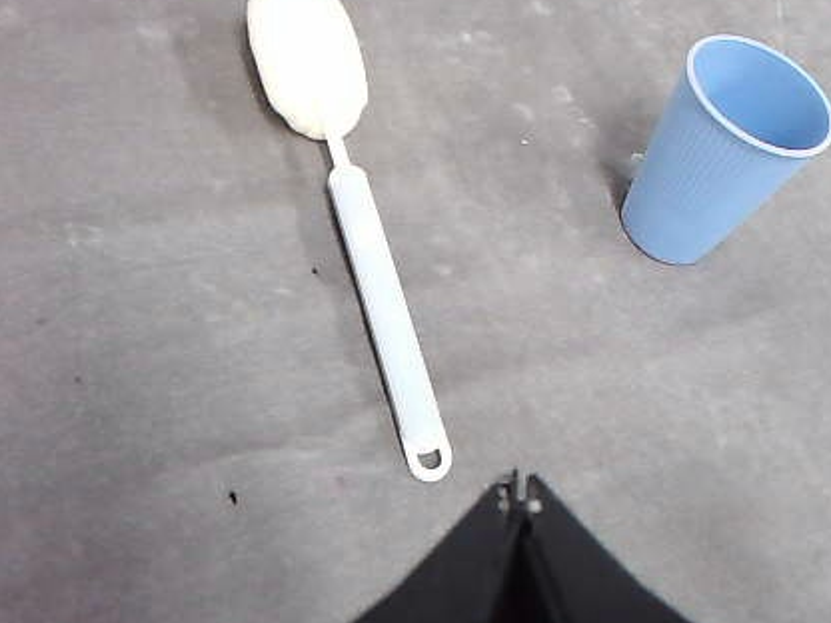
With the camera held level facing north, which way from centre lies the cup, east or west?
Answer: East
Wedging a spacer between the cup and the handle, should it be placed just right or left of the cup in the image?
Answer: Left
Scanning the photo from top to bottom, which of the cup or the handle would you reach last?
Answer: The handle
